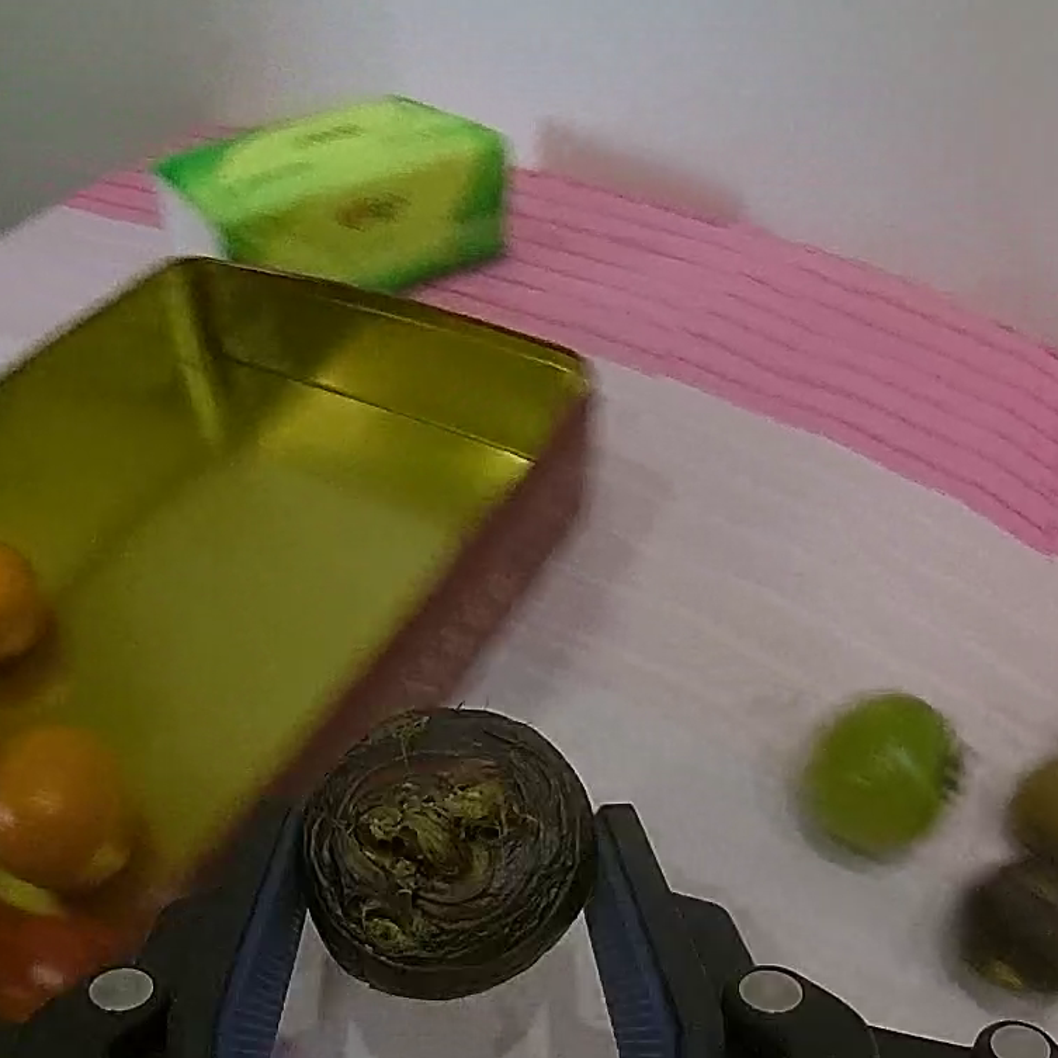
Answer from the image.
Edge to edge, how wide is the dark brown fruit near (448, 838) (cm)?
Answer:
3.7
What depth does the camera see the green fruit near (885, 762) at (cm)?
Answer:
17.0
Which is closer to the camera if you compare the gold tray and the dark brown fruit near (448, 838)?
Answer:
dark brown fruit
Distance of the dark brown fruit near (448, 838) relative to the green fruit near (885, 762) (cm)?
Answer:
11.8
